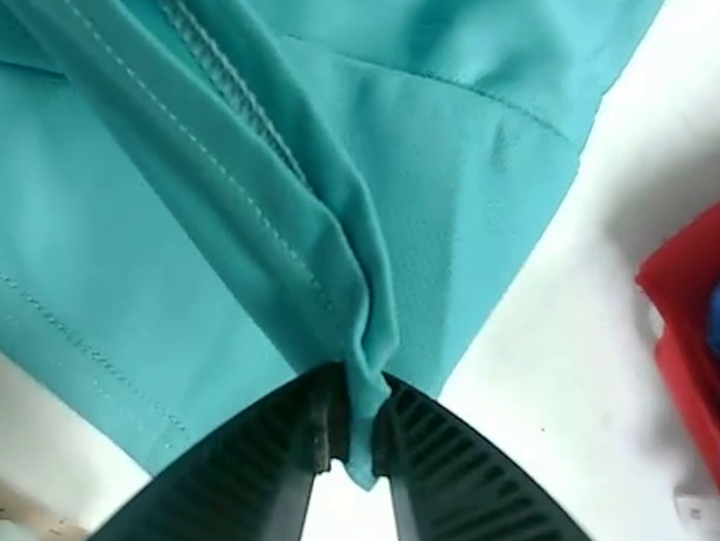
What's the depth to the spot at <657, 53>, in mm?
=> Approx. 187 millimeters.
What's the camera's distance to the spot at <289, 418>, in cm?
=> Approx. 11.7 centimeters.
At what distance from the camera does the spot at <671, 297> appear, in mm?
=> Approx. 189 millimeters.
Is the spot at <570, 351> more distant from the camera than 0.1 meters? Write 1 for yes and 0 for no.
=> 1
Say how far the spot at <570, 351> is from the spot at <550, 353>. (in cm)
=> Approx. 0.6 centimeters.
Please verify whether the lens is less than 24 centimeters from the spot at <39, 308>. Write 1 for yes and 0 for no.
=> 1
